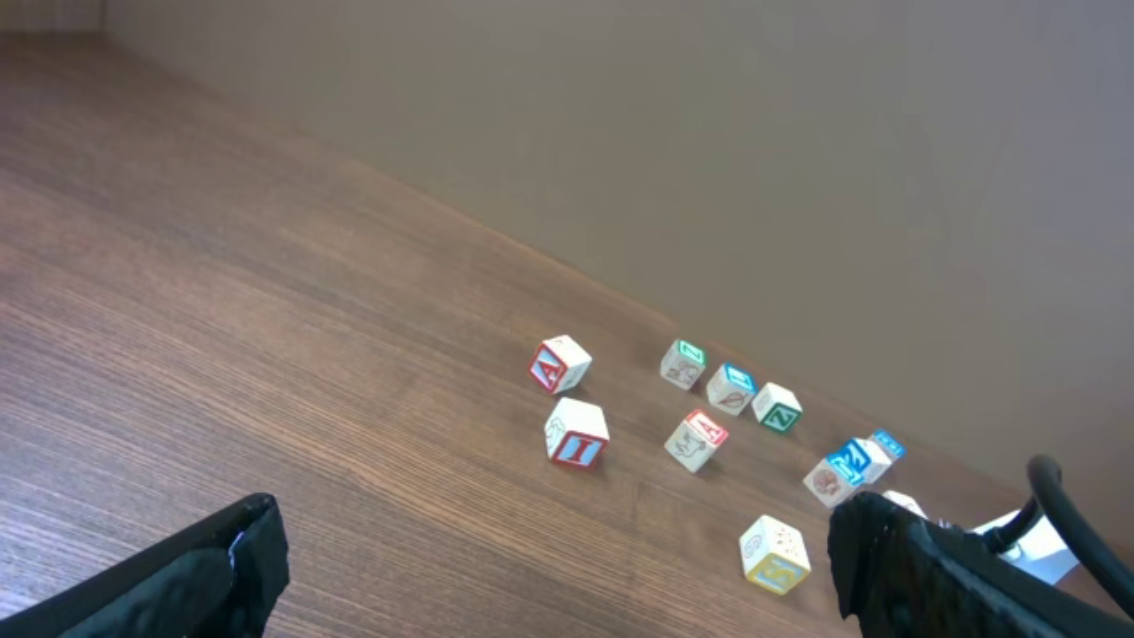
Q: To pick up the red-numbered cube at pixel (560, 362), how wide is it across?
[1] 11.9 cm
[2] 6.9 cm
[3] 2.4 cm
[4] 4.1 cm
A: [4] 4.1 cm
Q: Depth-wise, which is further back, the green-faced cube at pixel (776, 408) or the cream cube at pixel (773, 552)?
[1] the cream cube
[2] the green-faced cube
A: [2] the green-faced cube
